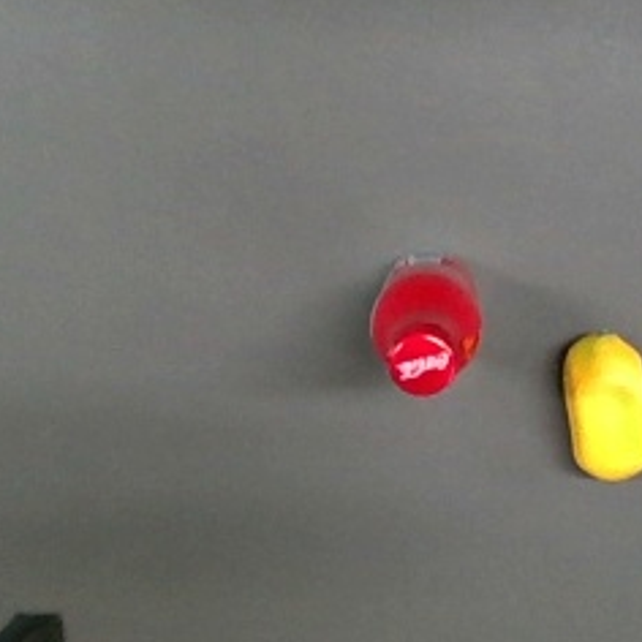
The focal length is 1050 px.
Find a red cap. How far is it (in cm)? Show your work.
Location: (420, 360)
Edge pixels: (399, 385), (445, 339)
Size in the image = √((445 − 399)² + (385 − 339)²) = 65 px
True size ≈ 2.6 cm
Depth = focal length × true size ÷ size in the image = 1050 × 2.6 ÷ 65 = 42.0 cm
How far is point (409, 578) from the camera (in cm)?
61.8
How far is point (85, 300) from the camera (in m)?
0.597
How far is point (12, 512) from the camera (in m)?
0.614
